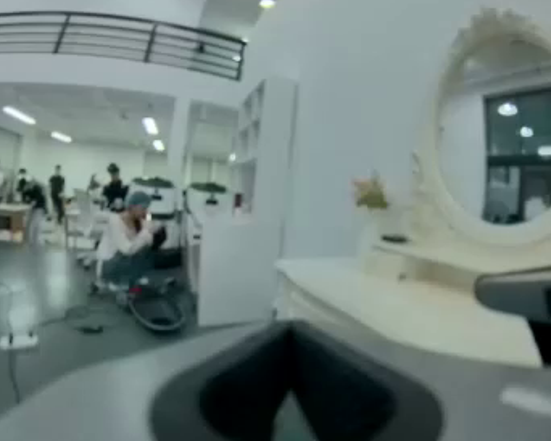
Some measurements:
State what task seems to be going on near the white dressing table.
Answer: No clear task is visible there; the gripper is not holding anything in view.
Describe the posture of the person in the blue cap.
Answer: Seated or crouching
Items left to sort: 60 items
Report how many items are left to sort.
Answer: There are 60 items left to sort.
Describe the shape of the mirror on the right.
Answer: The mirror is oval.
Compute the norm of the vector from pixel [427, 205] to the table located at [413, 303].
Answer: approx 0.363 m
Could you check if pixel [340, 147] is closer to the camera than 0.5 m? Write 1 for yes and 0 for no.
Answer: 0
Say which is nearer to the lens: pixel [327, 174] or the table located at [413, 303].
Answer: The table located at [413, 303] sits closer.
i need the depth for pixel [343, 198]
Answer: 1.153 m from the camera.
